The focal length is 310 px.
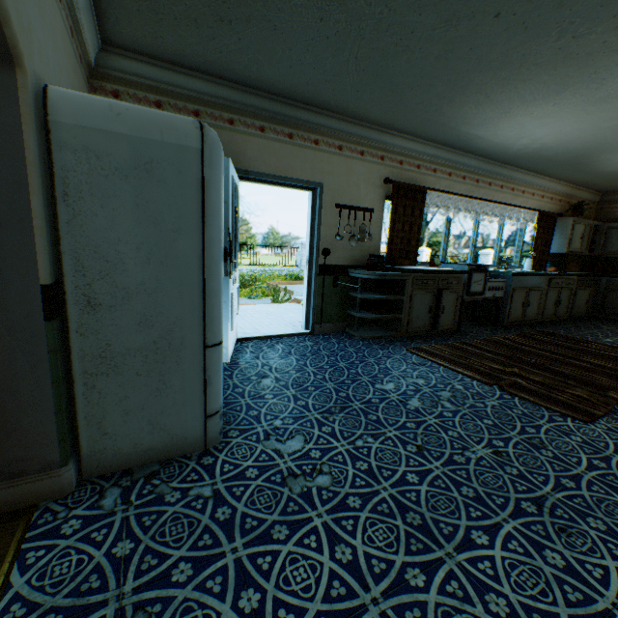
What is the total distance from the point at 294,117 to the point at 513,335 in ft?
16.8

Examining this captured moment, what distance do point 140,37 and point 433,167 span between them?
4580 millimetres

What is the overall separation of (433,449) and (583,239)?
27.9 ft

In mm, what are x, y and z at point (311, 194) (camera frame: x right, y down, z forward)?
(36, -1692, 4570)

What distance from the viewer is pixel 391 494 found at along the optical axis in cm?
177

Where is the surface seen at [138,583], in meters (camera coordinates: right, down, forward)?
(-0.68, 1.10, 1.24)

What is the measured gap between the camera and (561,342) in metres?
5.20

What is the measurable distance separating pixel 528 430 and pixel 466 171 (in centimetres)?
509

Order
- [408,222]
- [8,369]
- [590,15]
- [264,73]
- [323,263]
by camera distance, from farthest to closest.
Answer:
[408,222] → [323,263] → [264,73] → [590,15] → [8,369]

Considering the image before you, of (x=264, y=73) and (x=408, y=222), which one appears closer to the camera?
(x=264, y=73)

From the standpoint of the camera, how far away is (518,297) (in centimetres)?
628

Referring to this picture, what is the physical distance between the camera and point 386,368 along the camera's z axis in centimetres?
370

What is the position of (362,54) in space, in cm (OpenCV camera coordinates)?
(51, -244, 296)

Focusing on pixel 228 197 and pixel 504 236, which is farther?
pixel 504 236

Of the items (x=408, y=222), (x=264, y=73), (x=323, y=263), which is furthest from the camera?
(x=408, y=222)

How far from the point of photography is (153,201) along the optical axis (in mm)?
1646

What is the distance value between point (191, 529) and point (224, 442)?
675 millimetres

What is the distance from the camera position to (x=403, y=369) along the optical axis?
3.70 meters

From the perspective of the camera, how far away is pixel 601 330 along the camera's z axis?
6.48 metres

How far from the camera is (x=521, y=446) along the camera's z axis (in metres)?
2.30

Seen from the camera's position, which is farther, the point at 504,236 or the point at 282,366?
the point at 504,236

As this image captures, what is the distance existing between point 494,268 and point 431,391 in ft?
15.8

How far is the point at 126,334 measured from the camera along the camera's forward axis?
1710mm
